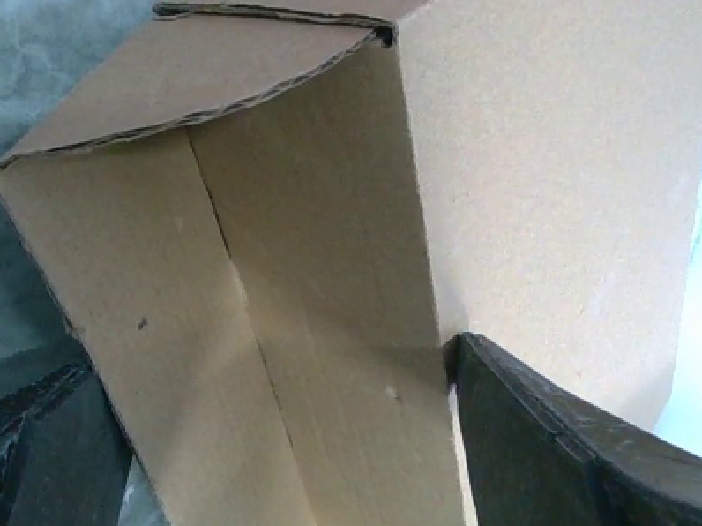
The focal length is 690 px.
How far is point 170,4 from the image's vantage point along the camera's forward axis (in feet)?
0.439

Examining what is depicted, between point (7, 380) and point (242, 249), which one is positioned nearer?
point (7, 380)

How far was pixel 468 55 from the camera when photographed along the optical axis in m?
0.119

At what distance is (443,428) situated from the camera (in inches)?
6.01

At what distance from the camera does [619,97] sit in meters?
0.177

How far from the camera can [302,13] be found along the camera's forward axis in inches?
4.47

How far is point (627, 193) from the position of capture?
0.200 m

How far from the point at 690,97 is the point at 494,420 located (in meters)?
0.154

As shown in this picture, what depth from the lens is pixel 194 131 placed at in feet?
0.466

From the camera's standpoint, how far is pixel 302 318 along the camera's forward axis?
15.9cm

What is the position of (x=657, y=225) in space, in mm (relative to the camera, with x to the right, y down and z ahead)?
(99, -12, 231)

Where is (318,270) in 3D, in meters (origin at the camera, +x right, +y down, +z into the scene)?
(-0.007, 0.002, 0.146)

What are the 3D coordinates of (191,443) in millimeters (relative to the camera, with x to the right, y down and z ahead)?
(-37, 42, 159)

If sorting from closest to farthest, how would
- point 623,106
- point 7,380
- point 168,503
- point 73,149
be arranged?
point 73,149, point 7,380, point 168,503, point 623,106

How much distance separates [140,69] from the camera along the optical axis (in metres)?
0.120

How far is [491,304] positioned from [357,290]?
0.099 ft

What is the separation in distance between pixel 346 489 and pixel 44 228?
119 millimetres

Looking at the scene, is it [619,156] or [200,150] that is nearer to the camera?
[200,150]

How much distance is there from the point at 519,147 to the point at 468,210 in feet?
0.067

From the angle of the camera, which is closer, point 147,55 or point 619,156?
point 147,55

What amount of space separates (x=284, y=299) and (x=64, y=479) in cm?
6.6

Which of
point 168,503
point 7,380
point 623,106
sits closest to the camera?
point 7,380

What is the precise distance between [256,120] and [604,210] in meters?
0.104
